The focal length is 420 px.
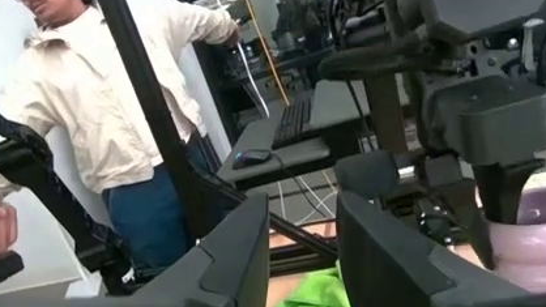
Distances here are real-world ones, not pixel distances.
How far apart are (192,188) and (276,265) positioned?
8.51 inches

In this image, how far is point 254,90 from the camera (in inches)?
148.53

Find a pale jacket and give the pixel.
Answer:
(102, 97)

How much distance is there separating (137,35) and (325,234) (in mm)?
517

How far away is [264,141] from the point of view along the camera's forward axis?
1.449 m

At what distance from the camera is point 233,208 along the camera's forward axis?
80.1 cm

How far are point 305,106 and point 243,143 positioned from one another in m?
0.304

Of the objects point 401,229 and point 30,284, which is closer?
point 401,229

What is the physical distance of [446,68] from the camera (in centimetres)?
28.1

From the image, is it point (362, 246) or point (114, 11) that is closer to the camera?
point (362, 246)

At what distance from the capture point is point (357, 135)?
3.843 ft

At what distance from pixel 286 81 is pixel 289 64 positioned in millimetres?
154

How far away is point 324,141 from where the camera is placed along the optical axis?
1243 millimetres

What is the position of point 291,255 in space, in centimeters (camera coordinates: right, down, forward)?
(3.6, 19.4, 82.1)

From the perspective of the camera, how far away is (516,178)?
0.965 ft

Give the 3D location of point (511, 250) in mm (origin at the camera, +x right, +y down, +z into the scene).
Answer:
(164, 66, 295)

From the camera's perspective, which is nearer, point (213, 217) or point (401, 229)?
point (401, 229)

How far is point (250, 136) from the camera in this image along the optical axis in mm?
1571
